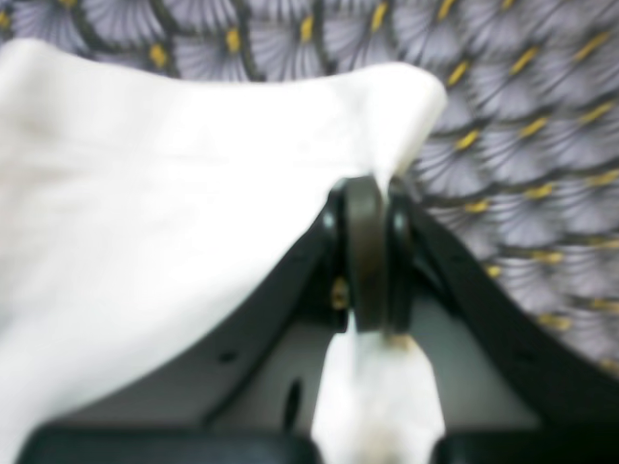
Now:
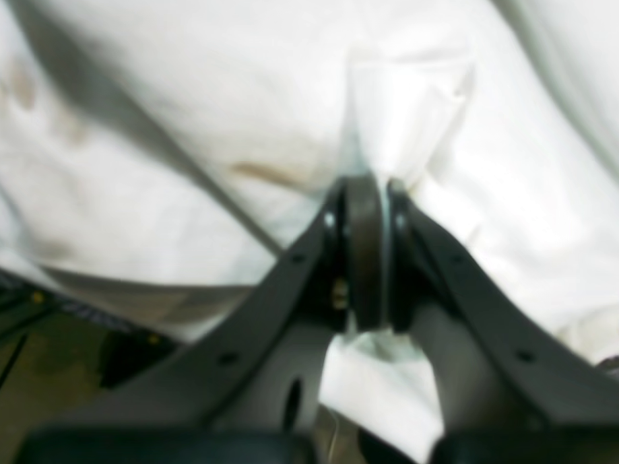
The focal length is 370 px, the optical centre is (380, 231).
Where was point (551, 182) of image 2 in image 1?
out of view
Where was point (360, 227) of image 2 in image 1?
moved
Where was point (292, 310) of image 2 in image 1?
on the gripper
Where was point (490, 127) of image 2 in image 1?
out of view
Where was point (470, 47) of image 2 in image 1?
out of view
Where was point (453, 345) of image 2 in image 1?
on the gripper
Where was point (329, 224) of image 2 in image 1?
on the gripper
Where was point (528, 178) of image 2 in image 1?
out of view
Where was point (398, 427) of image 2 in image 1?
out of view
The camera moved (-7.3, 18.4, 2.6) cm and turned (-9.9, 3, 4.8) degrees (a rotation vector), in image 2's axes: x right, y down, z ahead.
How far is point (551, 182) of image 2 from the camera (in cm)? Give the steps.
Same point in image 1: out of view, so can't triangulate
Estimated depth: about 13.2 cm
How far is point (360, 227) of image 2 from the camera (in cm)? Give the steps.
Same point in image 1: it moved, so can't triangulate
Estimated depth: about 9.4 cm
